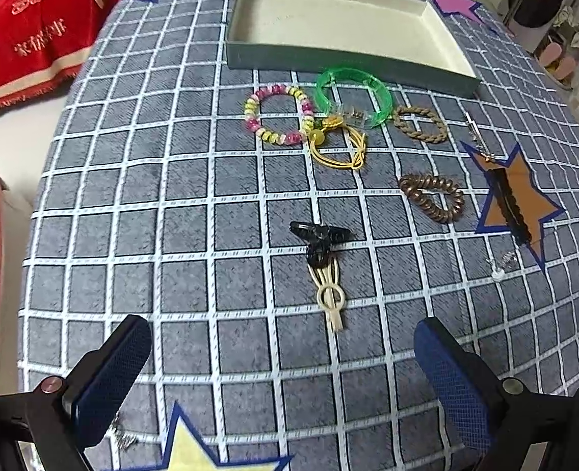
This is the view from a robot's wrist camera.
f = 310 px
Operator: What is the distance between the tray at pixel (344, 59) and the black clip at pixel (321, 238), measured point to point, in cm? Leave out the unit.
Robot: 19.5
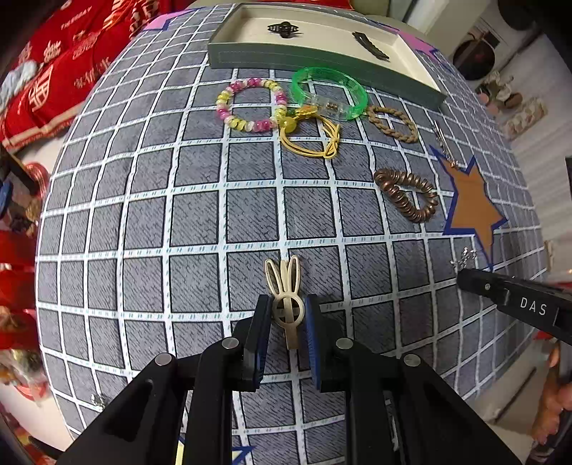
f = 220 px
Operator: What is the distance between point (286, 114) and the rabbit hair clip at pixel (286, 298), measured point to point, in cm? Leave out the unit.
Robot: 14.6
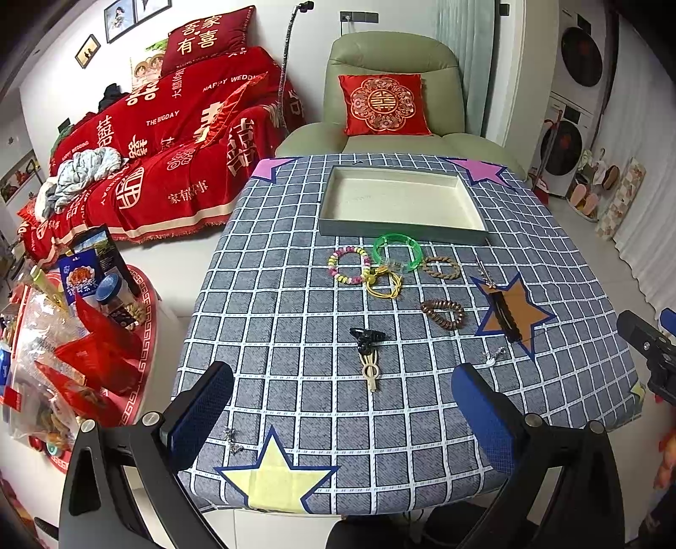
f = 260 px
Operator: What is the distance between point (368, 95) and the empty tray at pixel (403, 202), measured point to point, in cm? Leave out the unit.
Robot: 89.6
